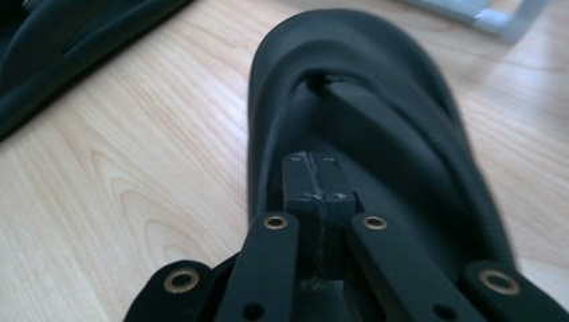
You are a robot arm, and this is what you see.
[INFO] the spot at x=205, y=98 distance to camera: 21 centimetres
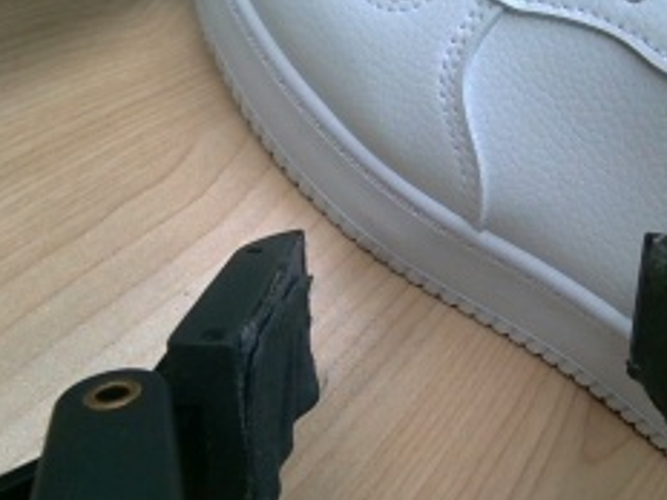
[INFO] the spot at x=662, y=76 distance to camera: 11 centimetres
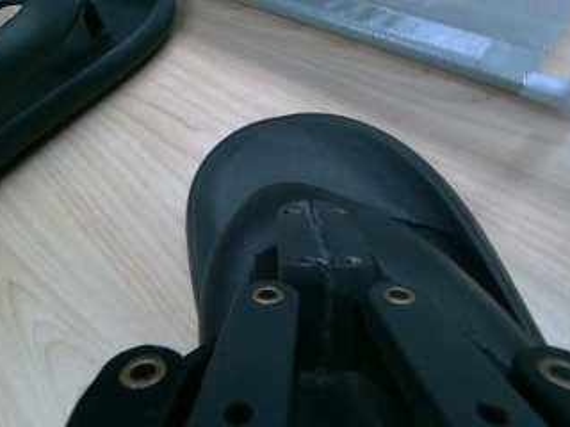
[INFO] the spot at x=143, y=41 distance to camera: 24 centimetres
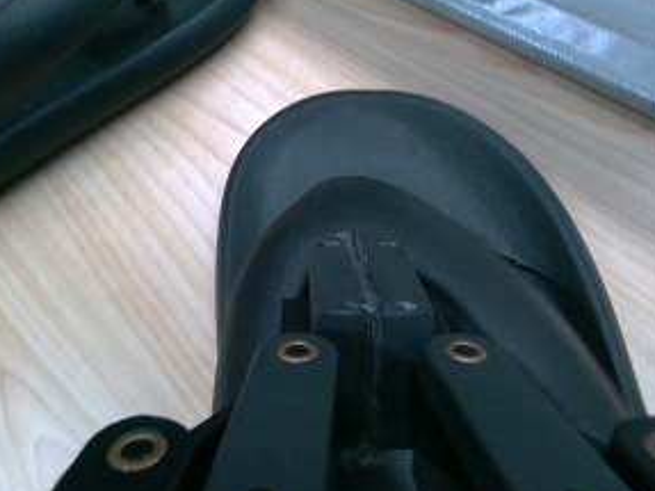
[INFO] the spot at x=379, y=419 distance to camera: 8 centimetres
